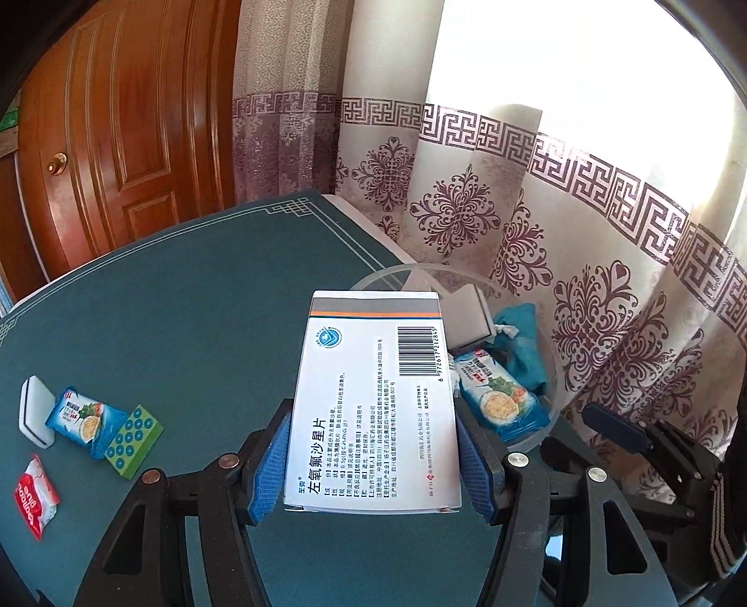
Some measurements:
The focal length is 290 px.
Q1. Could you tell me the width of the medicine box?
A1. 6.2 centimeters.

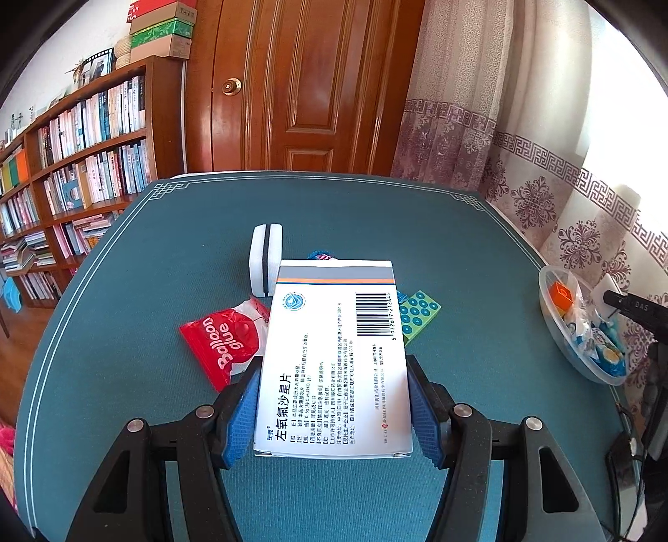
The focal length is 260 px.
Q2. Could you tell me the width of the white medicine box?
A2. 6.2 centimeters.

